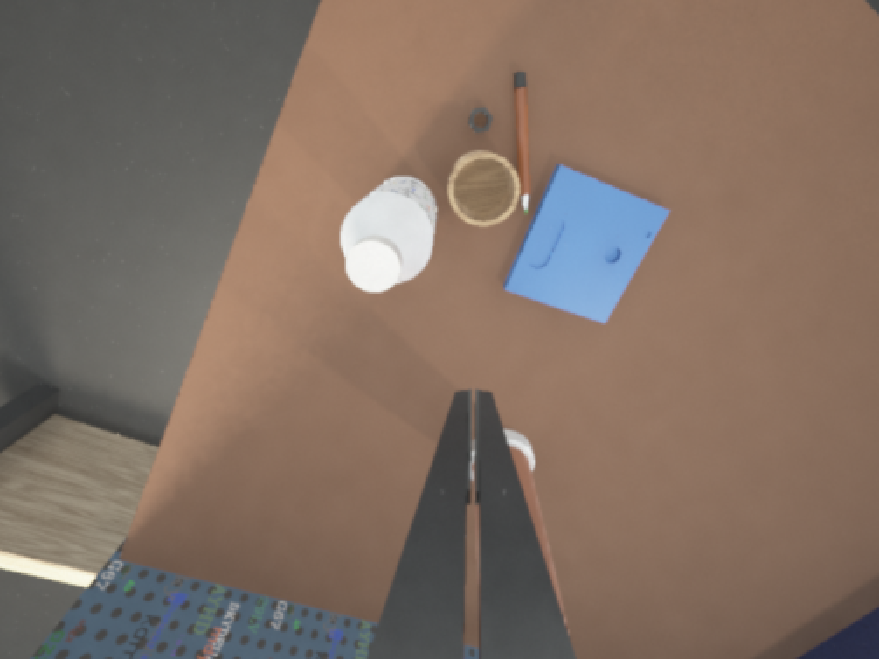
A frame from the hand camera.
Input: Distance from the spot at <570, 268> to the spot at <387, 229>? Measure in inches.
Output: approximately 9 inches
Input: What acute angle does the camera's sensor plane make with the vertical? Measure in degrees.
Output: approximately 61 deg
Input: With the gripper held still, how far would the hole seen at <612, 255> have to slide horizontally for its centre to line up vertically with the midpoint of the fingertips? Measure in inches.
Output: approximately 6 inches
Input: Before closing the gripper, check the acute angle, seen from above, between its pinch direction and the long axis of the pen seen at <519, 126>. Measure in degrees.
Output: approximately 84 deg
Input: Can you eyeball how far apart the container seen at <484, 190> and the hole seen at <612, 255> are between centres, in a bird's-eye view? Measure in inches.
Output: approximately 6 inches
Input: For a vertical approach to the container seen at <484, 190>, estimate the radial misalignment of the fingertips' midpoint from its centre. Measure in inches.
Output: approximately 2 inches
